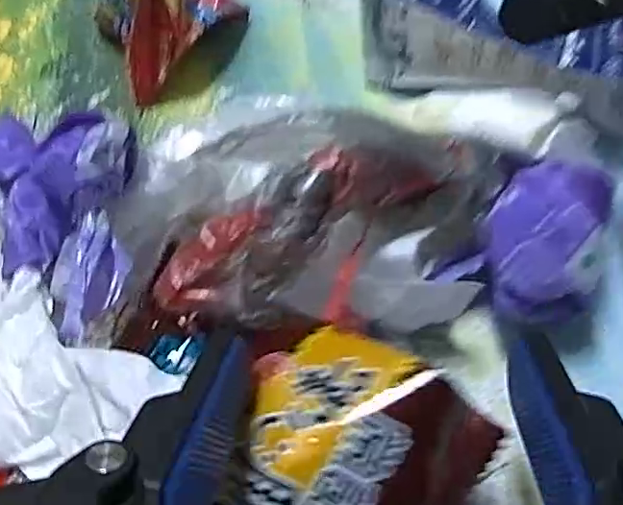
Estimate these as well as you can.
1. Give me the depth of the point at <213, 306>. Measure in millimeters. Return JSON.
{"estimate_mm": 141}
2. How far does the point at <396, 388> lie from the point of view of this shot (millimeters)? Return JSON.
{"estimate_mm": 117}
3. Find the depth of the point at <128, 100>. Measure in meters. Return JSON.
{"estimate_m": 0.258}
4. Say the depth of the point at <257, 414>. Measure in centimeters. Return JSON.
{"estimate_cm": 12.0}
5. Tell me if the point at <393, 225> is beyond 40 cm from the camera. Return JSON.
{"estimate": false}
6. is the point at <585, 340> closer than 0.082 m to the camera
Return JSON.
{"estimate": false}
